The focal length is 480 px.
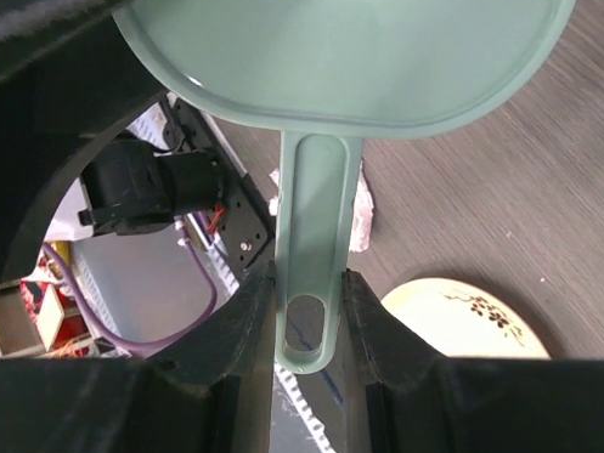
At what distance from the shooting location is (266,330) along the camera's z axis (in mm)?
91

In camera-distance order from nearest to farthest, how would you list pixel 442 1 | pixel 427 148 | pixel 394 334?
pixel 394 334
pixel 442 1
pixel 427 148

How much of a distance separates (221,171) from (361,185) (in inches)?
7.01

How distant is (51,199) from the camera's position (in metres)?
0.151

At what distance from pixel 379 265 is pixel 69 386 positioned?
1.178 feet

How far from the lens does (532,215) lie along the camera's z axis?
0.948 feet

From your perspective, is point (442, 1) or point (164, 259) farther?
point (164, 259)

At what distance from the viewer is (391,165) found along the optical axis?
356mm

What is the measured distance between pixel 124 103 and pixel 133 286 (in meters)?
0.629

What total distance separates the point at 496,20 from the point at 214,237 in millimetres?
460

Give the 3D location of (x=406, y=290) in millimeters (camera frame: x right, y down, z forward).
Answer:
(78, 48, 354)

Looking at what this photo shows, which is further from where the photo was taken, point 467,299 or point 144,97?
point 467,299

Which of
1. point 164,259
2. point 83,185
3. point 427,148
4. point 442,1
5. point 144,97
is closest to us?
point 442,1

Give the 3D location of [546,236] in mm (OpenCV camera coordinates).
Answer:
(150, 6, 285)

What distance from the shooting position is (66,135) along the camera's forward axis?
14.3 cm

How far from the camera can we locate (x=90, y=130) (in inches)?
5.65

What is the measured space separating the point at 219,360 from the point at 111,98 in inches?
3.90

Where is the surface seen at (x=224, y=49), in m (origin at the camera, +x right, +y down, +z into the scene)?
(-0.019, -0.044, 0.116)

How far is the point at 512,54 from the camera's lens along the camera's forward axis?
113 millimetres

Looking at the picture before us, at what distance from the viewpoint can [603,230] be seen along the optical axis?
0.861 ft

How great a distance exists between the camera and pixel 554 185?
0.276m

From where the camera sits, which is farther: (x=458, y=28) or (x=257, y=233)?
(x=257, y=233)

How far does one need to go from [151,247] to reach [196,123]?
220 millimetres
